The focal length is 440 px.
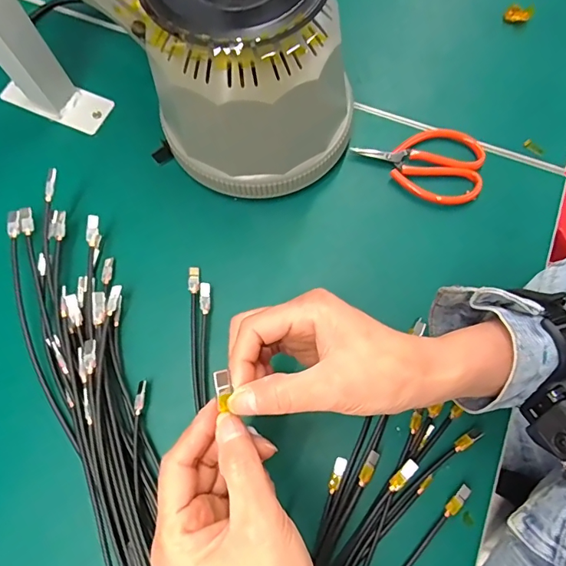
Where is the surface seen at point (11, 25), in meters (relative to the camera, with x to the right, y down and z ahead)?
(-0.196, -0.187, 0.342)

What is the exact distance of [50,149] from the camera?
16.26 inches

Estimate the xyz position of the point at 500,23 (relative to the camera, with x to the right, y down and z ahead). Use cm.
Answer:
(22.5, -26.8, 44.4)

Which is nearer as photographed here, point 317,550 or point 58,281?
point 317,550

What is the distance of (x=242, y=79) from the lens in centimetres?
28.3

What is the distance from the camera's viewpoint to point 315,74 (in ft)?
0.96

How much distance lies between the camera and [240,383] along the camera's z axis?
0.764 feet

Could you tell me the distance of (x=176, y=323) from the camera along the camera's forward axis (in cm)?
36.3

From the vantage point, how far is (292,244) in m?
0.37

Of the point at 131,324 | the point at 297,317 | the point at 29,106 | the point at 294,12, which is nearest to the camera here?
the point at 297,317

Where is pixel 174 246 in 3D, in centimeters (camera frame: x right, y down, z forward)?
(-8.9, -3.0, 37.8)

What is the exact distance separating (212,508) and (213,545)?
0.02m

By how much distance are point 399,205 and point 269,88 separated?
6.13 inches

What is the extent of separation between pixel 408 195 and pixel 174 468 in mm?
284

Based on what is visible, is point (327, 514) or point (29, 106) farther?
point (29, 106)

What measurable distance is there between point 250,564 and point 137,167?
32.4 centimetres

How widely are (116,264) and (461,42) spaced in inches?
16.10

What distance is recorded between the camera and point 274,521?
0.20m

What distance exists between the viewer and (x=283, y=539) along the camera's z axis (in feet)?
0.67

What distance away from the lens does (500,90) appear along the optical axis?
442mm

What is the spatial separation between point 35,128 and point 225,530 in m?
0.38

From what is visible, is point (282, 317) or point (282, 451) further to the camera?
point (282, 451)

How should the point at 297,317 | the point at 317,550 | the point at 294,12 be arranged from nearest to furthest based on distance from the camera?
the point at 297,317 < the point at 294,12 < the point at 317,550
